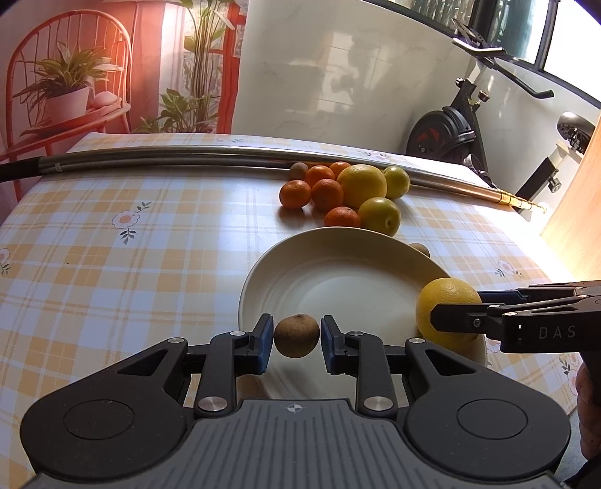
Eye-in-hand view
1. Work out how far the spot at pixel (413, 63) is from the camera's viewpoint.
118.2 centimetres
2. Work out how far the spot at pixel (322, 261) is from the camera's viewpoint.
24.5 centimetres
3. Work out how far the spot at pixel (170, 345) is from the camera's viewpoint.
8.8 centimetres
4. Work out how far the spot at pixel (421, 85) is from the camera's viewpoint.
127.1 centimetres
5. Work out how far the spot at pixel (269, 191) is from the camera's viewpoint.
33.4 centimetres
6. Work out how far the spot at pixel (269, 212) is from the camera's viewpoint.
30.2 centimetres
